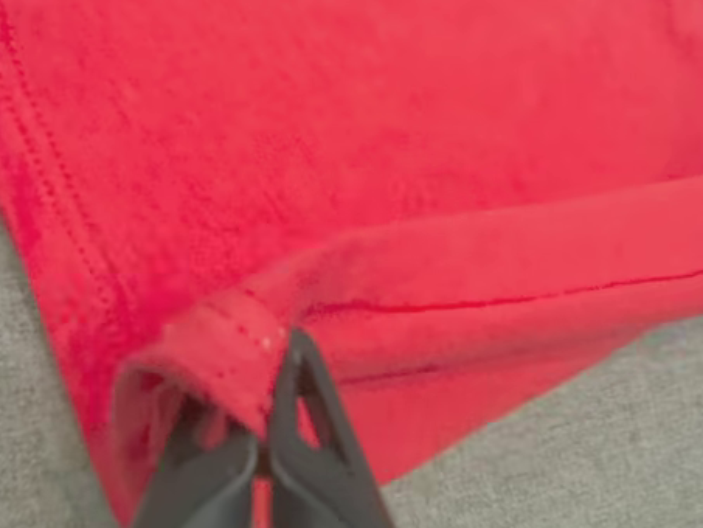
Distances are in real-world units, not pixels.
Measured point to point, point column 672, row 503 and point column 436, row 205 are 0.099m apart.
The picture puts point column 436, row 205 at a depth of 0.191m.
Point column 306, row 137 appears at a camera distance of 0.178m.
The distance between the camera and point column 677, row 472 comes out to 0.207m.
In the real scene, point column 579, row 45 and point column 41, row 496 are separated by 0.192m, point to point.
